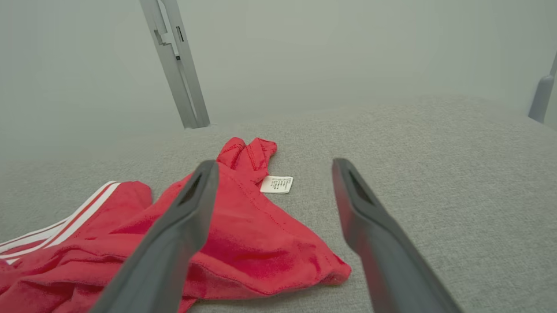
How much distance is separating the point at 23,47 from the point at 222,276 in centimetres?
82.4

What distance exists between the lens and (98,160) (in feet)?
1.336

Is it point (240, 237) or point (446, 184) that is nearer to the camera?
point (240, 237)

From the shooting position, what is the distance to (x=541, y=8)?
2.219 ft

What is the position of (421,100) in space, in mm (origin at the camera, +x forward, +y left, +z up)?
(460, -227, 89)

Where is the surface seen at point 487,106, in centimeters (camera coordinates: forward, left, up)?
(42.5, -30.7, 7.3)

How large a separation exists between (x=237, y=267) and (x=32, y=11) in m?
0.794

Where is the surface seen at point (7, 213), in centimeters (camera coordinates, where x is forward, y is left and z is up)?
(31.9, 32.6, -7.0)

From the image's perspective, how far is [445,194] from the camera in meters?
0.268

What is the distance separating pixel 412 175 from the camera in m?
0.295

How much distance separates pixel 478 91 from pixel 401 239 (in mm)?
890

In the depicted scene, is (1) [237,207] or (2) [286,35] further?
(2) [286,35]

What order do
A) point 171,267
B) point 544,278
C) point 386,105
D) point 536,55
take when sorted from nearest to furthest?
point 171,267 < point 544,278 < point 386,105 < point 536,55

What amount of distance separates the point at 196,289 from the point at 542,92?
3.326 feet

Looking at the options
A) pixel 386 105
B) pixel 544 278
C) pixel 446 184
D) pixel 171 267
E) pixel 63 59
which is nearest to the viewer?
pixel 171 267

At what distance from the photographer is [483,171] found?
29.0 cm

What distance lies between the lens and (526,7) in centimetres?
67.4

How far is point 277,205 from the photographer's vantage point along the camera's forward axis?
0.263 meters

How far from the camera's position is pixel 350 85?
74.8 centimetres

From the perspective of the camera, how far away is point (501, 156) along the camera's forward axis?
30.9 cm

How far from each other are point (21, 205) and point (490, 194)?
1.676 ft

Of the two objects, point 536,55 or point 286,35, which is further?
point 536,55

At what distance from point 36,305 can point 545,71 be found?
1.097 meters
